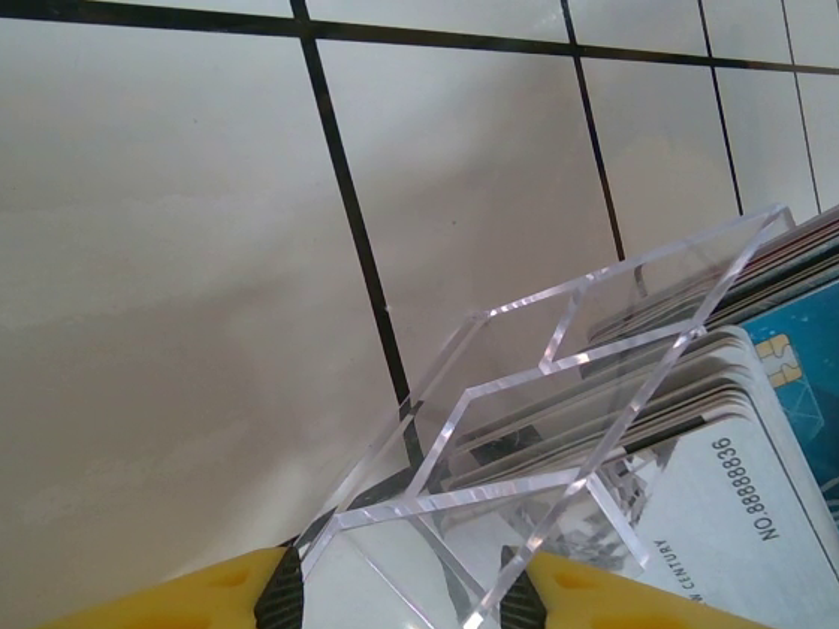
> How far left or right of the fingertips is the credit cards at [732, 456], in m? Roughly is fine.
0.05 meters right
